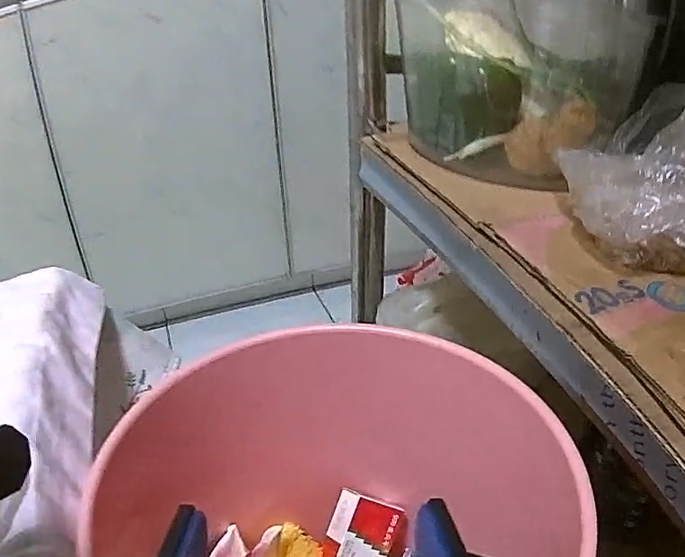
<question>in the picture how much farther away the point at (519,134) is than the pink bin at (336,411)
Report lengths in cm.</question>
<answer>7.9 cm</answer>
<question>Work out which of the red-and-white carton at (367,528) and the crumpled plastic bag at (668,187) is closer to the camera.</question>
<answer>the crumpled plastic bag</answer>
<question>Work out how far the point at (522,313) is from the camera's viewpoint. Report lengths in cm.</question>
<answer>32.8 cm</answer>
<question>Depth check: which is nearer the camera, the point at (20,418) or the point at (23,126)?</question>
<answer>the point at (20,418)</answer>
